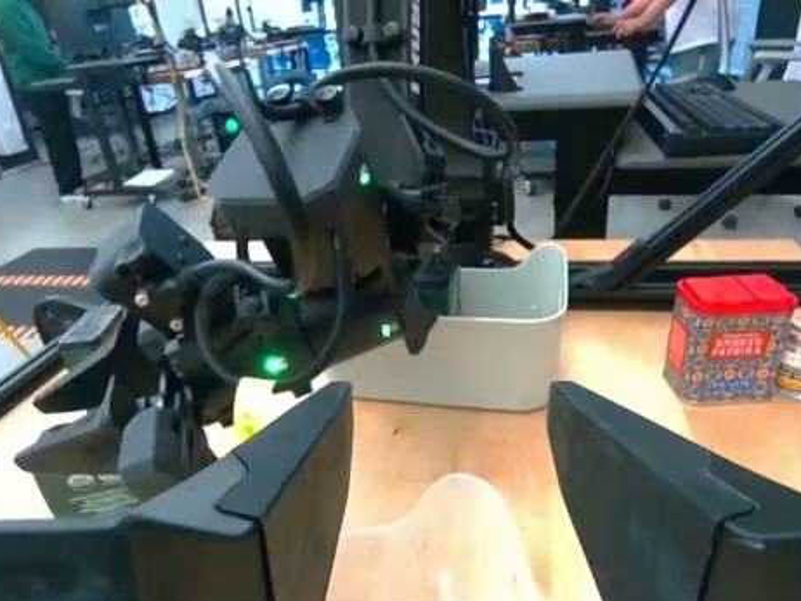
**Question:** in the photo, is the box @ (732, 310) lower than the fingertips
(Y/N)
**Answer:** N.

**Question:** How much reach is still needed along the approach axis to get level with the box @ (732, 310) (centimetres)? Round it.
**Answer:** 25 centimeters.

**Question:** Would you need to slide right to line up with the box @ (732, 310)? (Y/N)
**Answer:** Y.

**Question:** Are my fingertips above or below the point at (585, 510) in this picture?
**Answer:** Above.

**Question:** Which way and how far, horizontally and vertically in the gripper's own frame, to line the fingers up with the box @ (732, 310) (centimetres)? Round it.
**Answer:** 21 centimeters to the right, 7 centimeters down.

